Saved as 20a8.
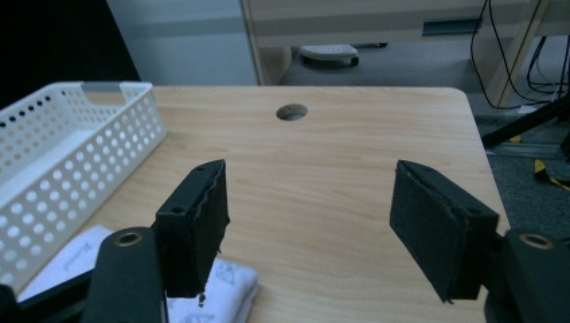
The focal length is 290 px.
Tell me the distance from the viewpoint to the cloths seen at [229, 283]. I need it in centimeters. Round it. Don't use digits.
twenty-two centimetres
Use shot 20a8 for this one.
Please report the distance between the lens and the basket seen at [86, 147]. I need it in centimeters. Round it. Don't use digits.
thirty-two centimetres
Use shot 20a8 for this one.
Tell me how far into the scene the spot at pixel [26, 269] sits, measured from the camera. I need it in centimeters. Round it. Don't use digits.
twenty-eight centimetres
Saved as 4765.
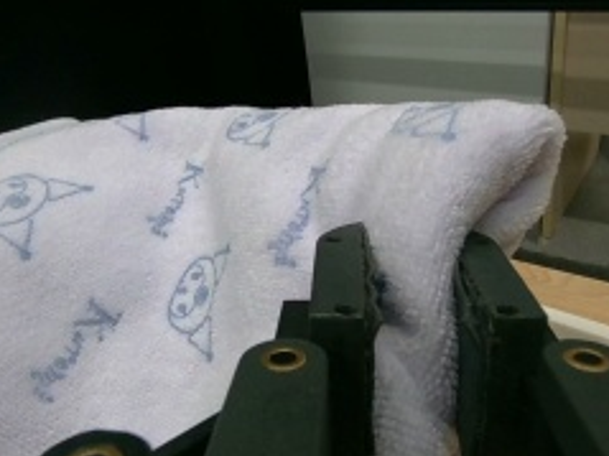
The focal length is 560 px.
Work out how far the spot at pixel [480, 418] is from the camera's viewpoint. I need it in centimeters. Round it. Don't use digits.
eight centimetres
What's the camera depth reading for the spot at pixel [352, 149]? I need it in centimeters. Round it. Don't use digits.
twelve centimetres
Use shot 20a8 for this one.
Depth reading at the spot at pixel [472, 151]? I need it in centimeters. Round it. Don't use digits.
thirty-three centimetres
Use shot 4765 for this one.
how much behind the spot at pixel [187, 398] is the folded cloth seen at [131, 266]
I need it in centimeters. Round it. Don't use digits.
three centimetres
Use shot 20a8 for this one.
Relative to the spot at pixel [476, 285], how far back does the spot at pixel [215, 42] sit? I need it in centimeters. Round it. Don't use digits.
one hundred forty-two centimetres
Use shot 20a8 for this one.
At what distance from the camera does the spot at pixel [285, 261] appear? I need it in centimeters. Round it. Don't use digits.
twenty-six centimetres
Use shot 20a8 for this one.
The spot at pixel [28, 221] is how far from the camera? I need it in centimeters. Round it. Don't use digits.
twenty-eight centimetres
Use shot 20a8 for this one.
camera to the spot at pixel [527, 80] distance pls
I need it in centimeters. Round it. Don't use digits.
one hundred forty-seven centimetres
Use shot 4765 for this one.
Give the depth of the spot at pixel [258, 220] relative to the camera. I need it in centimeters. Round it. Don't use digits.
thirteen centimetres
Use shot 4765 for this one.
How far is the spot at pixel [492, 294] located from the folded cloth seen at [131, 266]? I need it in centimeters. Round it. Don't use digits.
nine centimetres
